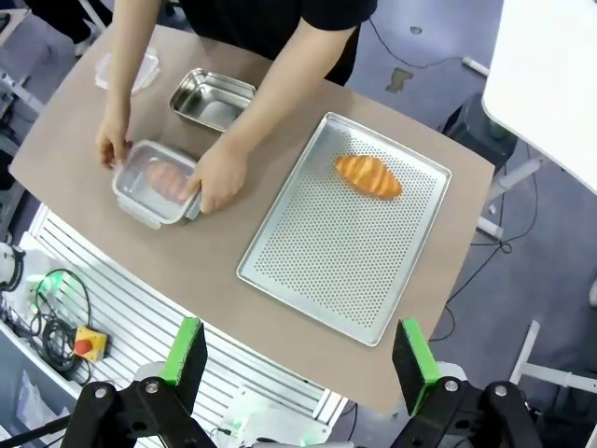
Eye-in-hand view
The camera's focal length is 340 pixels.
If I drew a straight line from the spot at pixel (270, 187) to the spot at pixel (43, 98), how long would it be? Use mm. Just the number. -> 2335
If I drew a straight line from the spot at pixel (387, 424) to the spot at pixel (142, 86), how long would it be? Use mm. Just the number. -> 1672
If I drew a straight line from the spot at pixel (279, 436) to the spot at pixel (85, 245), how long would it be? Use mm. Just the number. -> 710
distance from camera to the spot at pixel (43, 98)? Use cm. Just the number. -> 183.9
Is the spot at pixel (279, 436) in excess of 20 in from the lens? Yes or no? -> Yes
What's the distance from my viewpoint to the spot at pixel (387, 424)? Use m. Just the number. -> 1.399
